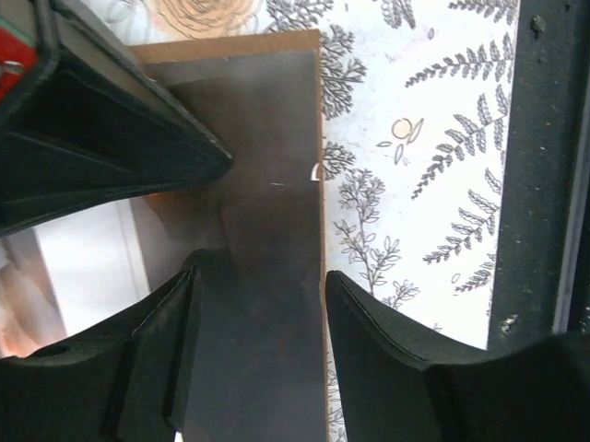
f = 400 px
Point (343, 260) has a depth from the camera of 173 millimetres.
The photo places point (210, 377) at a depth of 197 millimetres.
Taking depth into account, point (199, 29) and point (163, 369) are 121 millimetres apart.
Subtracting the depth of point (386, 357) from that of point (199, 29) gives 74 millimetres.
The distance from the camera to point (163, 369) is 95 millimetres.
